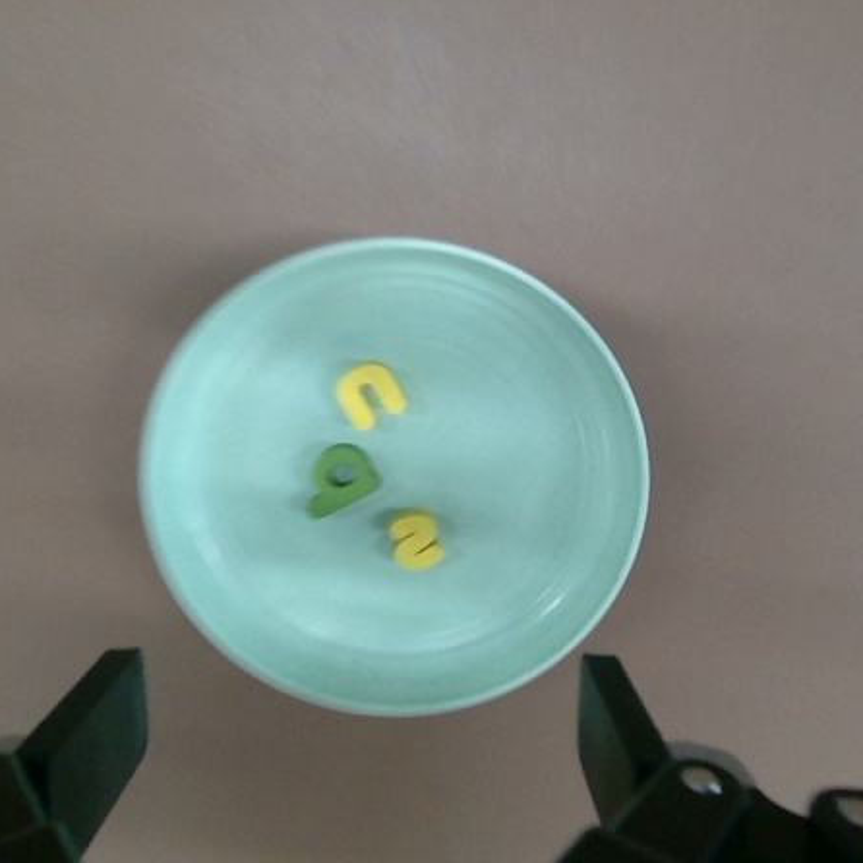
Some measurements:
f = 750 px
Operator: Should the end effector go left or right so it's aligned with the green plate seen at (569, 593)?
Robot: Right
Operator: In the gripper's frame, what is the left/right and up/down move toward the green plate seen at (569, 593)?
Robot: 3.0 in to the right, 1.5 in down
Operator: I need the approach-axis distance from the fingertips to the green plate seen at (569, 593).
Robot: 5.7 in
